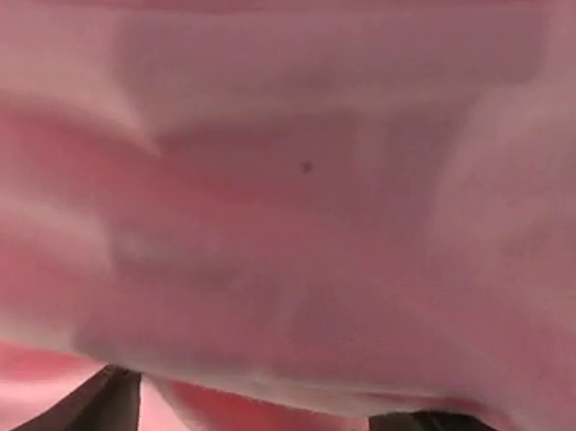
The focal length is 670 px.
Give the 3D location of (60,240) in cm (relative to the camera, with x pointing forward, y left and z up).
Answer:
(12.1, 4.2, -0.5)

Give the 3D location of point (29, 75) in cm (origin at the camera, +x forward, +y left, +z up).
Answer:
(10.7, 4.1, 2.2)

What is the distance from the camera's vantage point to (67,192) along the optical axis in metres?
0.116

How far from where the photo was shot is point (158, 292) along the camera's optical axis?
12.2 centimetres

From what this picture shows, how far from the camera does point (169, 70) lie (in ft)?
0.336

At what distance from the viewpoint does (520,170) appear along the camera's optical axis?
0.349ft

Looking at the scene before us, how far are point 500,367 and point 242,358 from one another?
46 millimetres

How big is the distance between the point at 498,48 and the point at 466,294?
0.042 m

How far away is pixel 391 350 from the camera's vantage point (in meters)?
0.117

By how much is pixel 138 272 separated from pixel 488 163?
6.3cm

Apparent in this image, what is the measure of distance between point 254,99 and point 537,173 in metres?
0.046

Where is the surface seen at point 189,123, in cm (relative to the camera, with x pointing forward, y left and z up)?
(10.9, 1.6, 1.5)

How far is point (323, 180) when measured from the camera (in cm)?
11.2

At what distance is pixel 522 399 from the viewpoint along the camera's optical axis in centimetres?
11.7

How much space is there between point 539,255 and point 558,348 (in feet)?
0.062

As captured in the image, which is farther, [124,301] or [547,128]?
[124,301]

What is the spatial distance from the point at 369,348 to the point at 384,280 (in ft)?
0.041

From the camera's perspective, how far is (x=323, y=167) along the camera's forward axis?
0.111 meters

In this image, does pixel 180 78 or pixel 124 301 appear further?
pixel 124 301

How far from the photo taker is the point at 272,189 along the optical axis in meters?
0.115
